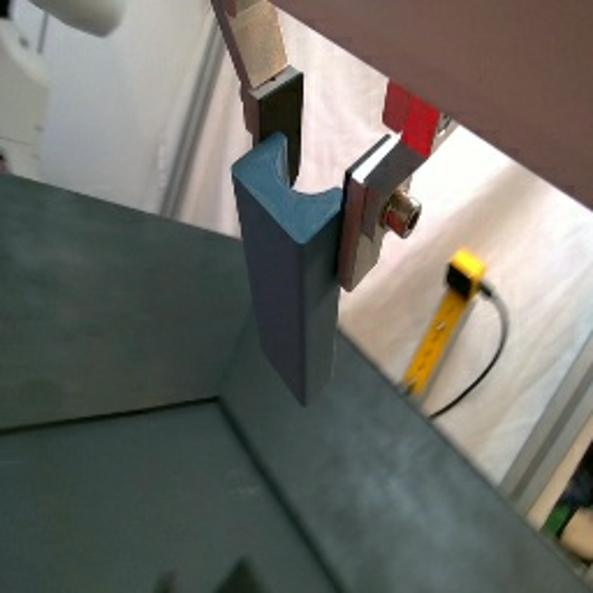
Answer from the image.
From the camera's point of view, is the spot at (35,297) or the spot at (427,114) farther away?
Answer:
the spot at (35,297)
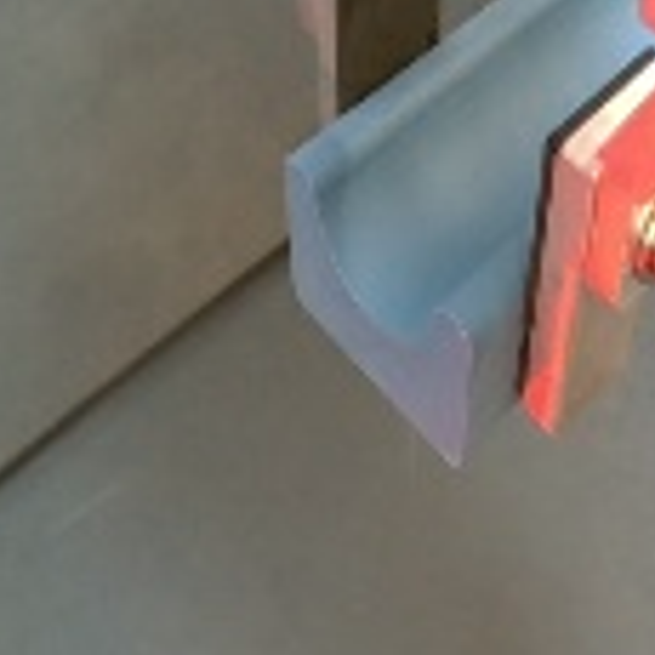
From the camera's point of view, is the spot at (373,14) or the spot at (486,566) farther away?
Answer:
the spot at (486,566)
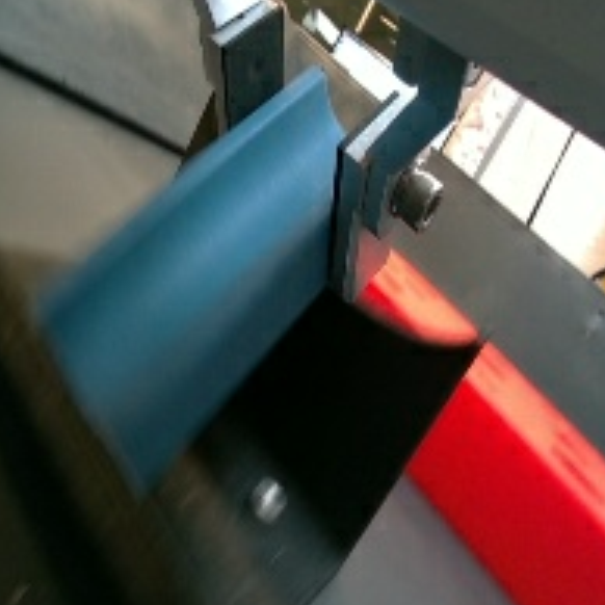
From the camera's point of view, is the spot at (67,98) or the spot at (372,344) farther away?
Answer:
the spot at (67,98)
